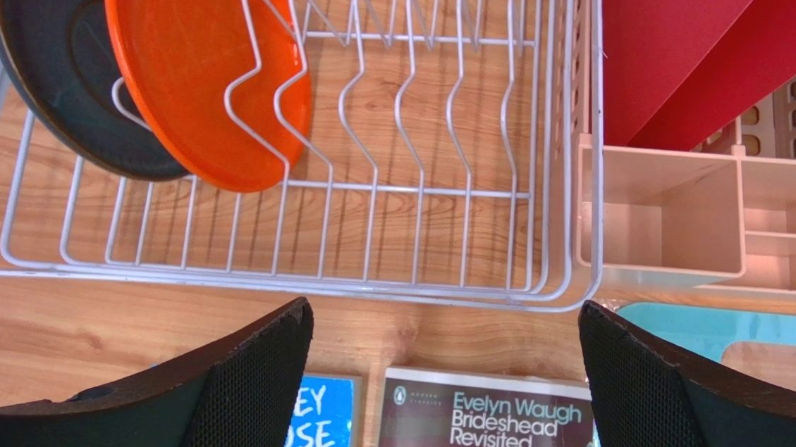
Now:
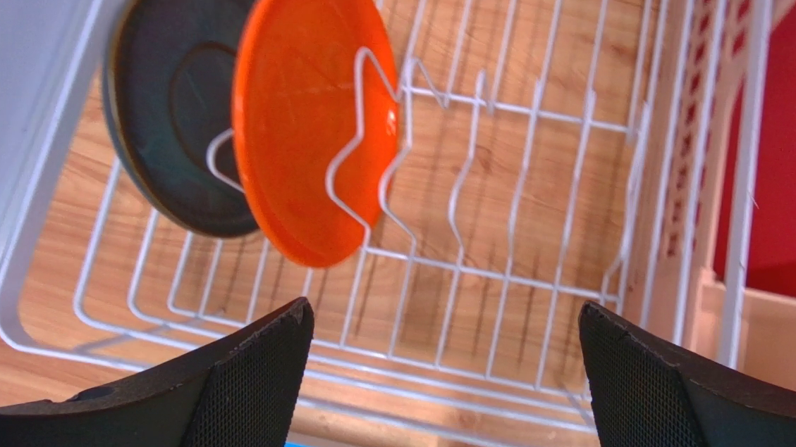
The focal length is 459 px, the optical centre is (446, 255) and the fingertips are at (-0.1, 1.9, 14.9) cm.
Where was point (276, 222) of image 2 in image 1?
[192, 155]
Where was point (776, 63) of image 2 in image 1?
out of view
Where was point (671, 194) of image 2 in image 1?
[556, 88]
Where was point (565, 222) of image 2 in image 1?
[476, 140]
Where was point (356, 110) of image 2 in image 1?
[250, 42]
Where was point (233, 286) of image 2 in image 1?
[170, 240]
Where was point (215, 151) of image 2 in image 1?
[117, 92]
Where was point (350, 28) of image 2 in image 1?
out of view
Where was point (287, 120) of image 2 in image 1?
[181, 59]
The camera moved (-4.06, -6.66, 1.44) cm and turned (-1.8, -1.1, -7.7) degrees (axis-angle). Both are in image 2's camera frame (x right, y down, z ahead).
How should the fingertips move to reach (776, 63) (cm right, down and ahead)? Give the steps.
Match in image 1: out of view, so can't triangulate
Depth by eye ≈ 23.6 cm
Right of the camera ≈ 17.2 cm
Down from the camera ≈ -10.0 cm
From the fingertips = (right, down, depth) - fingertips = (17.2, -10.0, 23.6) - (-0.1, 1.9, 14.9) = (17.3, -11.9, 8.7) cm
Between the fingers? no
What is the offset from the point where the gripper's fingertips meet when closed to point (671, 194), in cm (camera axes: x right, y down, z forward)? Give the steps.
Match in image 1: (556, 88)
Lens distortion: small
Corrected for the turn = (556, 88) rotated by (1.8, 1.1, 7.7) degrees = (589, 88)
Disparity in y = 88 - 194 = -106 px
Pixels from centre = 88 - 255 = -167 px
Depth = (focal length * move down - pixels from centre * move ahead) / disparity = (459 * (-6.66) - (-167) * 1.44) / (-106) = (-3056.94 - (-240.48)) / (-106) = -2816.46 / (-106) = 26.6 cm
Right of the camera = (x - centre x) * depth / focal length = (671 - 446) * 26.6 / 459 = 13.0 cm
Down from the camera = (y - centre y) * depth / focal length = (194 - 255) * 26.6 / 459 = -3.5 cm
From the fingertips = (right, down, depth) - fingertips = (13.0, -3.5, 26.6) - (-0.1, 1.9, 14.9) = (13.1, -5.4, 11.7) cm
Between the fingers? no
